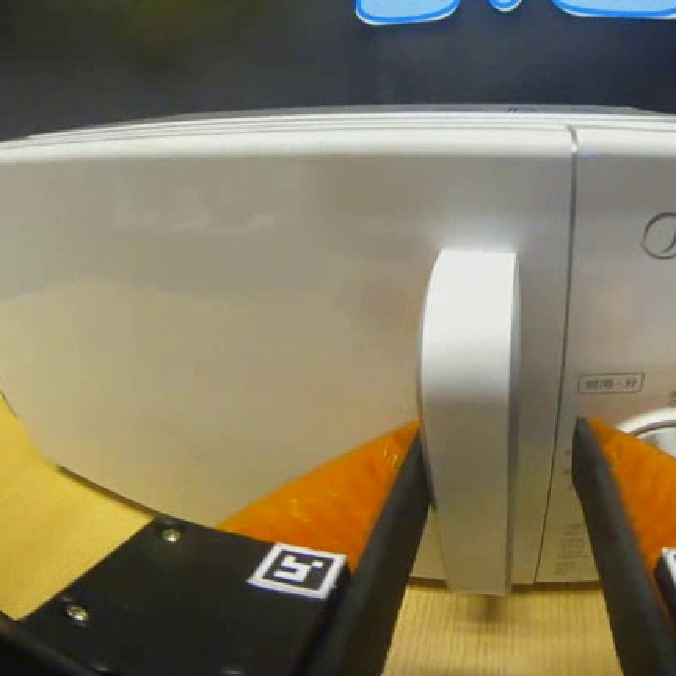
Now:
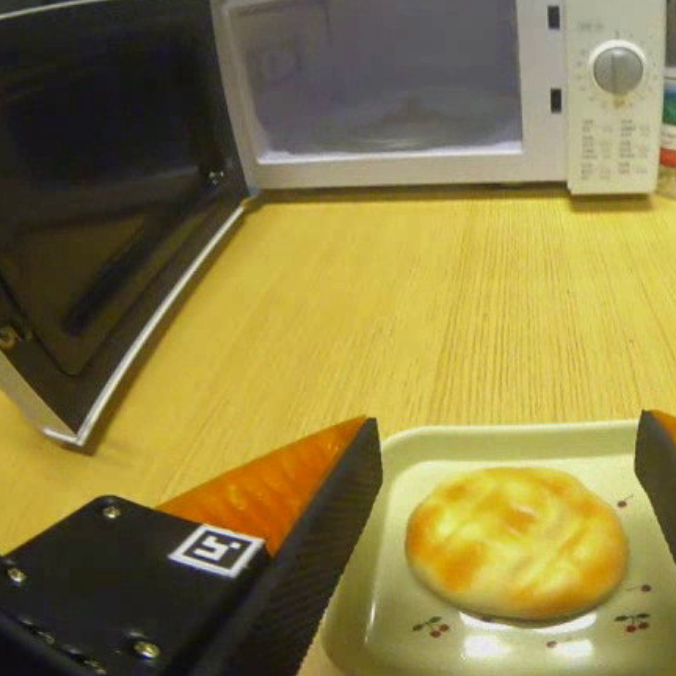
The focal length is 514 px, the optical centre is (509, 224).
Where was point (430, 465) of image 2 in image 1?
out of view
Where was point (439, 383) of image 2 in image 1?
out of view
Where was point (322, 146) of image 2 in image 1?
hidden
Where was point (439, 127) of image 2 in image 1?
hidden
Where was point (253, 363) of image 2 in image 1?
out of view
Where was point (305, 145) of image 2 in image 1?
hidden
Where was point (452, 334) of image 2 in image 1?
out of view
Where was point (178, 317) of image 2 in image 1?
out of view
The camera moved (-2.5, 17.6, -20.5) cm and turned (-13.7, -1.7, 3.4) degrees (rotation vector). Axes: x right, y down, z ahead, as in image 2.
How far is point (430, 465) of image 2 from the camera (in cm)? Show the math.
In image 1: out of view, so can't triangulate
Depth by eye ≈ 20.4 cm
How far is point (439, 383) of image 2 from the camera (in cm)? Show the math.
In image 1: out of view, so can't triangulate
Depth by eye ≈ 26.1 cm
